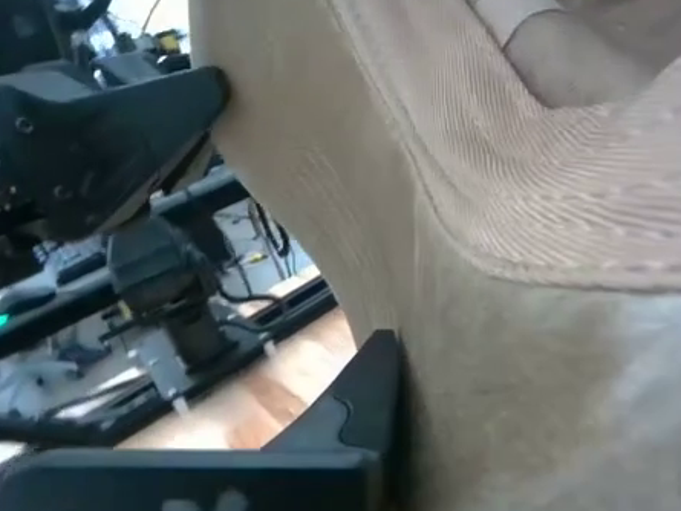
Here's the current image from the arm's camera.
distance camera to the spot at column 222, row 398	0.51 metres.
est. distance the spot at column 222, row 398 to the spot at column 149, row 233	0.18 metres.
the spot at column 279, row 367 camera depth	0.53 metres.
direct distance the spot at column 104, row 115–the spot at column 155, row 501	0.16 metres.
